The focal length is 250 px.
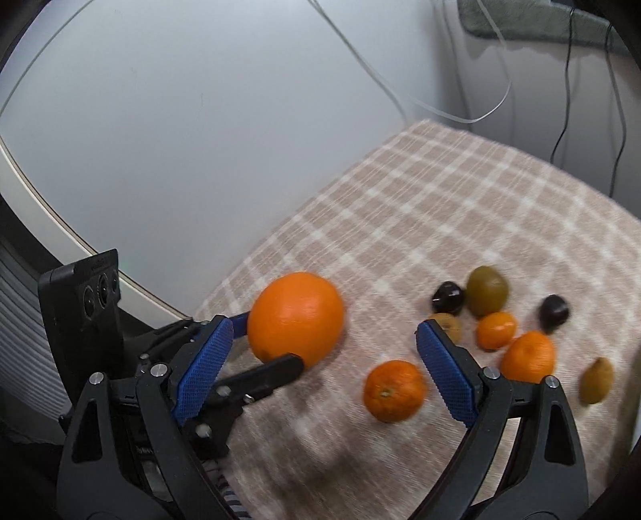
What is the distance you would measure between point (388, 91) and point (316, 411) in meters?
0.385

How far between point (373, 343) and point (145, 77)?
1.032 feet

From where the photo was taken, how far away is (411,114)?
329mm

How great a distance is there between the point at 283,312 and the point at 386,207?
0.504 ft

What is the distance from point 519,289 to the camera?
137 millimetres

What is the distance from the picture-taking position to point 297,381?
0.171m

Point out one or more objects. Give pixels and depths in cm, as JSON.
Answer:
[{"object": "small mandarin", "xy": [395, 390], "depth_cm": 11.5}]

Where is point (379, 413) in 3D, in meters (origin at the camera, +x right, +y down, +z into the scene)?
(0.032, 0.090, 0.114)

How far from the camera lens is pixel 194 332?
16.9cm

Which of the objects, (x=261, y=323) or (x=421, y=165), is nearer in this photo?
(x=261, y=323)

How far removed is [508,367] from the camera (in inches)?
3.87

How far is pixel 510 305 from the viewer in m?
0.135

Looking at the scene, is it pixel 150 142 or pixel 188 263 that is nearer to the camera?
pixel 150 142

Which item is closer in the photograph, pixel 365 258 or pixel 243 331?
pixel 243 331

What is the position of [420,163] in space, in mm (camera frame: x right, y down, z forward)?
(116, -104, 261)

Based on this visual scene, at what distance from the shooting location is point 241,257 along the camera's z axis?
0.302 metres

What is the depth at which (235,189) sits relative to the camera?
0.259m

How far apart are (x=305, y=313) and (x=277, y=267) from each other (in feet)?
0.379
